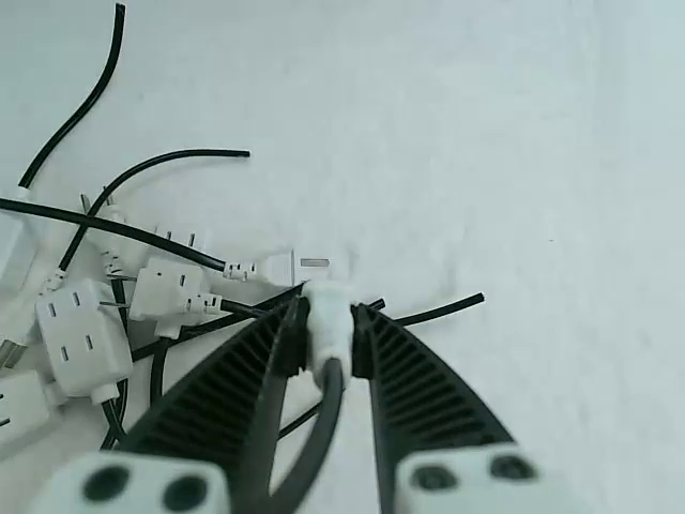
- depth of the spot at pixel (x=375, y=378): 0.106m
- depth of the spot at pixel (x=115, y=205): 0.267m
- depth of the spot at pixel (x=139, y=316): 0.221m
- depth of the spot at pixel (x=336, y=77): 0.296m
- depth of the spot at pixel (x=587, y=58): 0.298m
